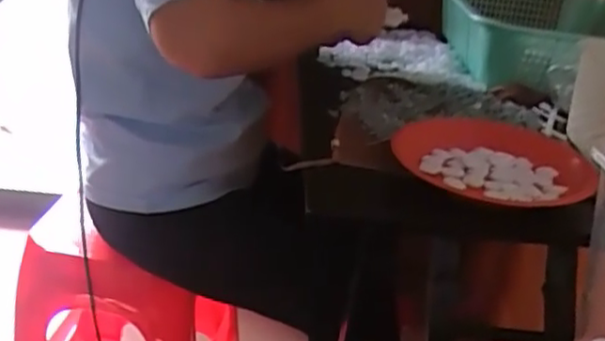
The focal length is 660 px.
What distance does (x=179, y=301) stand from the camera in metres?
0.93

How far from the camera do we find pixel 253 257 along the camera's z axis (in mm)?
749

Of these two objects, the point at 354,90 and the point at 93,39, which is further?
the point at 354,90

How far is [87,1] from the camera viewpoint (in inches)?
26.51

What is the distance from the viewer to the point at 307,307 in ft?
2.78

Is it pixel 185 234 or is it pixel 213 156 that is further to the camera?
pixel 213 156

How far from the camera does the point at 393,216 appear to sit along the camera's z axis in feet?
2.02

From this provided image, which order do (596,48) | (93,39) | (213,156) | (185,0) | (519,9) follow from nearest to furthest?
(185,0) → (93,39) → (596,48) → (213,156) → (519,9)

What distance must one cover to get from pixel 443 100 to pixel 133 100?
0.42 meters

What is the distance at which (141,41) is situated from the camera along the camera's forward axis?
0.70 meters

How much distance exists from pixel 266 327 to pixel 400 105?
2.676ft

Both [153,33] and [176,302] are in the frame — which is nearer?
[153,33]

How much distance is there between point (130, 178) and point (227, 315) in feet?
1.67

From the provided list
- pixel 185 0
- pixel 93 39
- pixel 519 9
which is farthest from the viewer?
pixel 519 9

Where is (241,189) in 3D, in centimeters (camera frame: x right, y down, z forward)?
(-8.4, 2.6, 91.2)

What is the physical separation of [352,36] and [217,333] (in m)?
0.70

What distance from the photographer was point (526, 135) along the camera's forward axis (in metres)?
0.80

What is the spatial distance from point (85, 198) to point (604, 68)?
675mm

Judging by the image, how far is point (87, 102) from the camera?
0.79 m

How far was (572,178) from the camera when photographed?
2.171 ft

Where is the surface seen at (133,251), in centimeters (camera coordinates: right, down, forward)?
(-22.8, 10.9, 87.4)

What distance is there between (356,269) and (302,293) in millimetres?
111

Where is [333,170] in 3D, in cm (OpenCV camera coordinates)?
(3.1, 0.0, 68.8)
